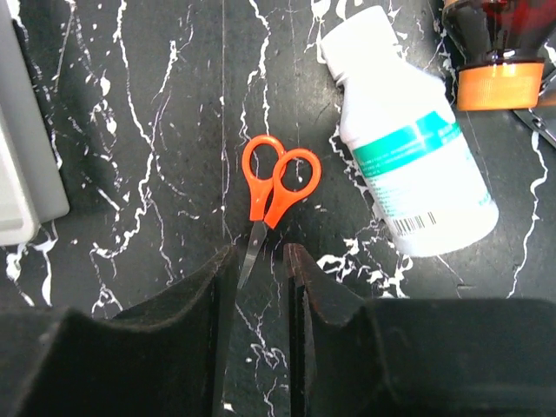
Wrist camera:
need distance the point at column 505, row 264 to the amber bottle at column 491, row 43
(A) 5.0 cm (B) 11.0 cm

B

Which has the larger depth value, the point at column 96, row 41 or the point at column 423, row 117?
(A) the point at column 423, row 117 (B) the point at column 96, row 41

B

For this image, determine the depth of the white plastic bottle at column 413, row 165.
(A) 27.6 cm (B) 13.0 cm

B

What is the distance between the camera and the amber bottle at column 491, row 43?
(A) 12.6 cm (B) 18.2 cm (C) 8.7 cm

A

Compare the depth of the point at column 443, row 62 and the point at column 533, row 80. Which is farther?
(A) the point at column 533, row 80 (B) the point at column 443, row 62

B

distance camera the point at column 505, row 264
(A) 6.0 cm (B) 3.5 cm (C) 10.3 cm (D) 17.6 cm

D

